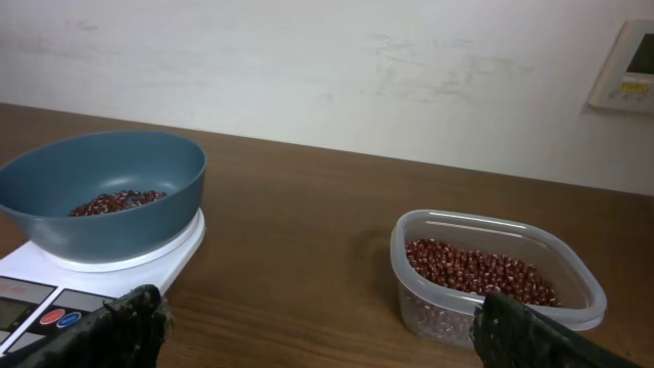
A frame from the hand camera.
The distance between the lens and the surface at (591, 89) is 51.8 cm.
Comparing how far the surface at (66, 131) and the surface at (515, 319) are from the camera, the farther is the surface at (66, 131).
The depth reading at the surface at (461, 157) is 60.4 cm.
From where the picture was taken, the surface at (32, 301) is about 26.7 cm away.
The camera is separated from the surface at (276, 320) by 29.5 cm.
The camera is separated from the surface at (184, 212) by 30.0 cm.
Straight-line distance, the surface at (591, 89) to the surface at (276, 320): 58.2 cm.
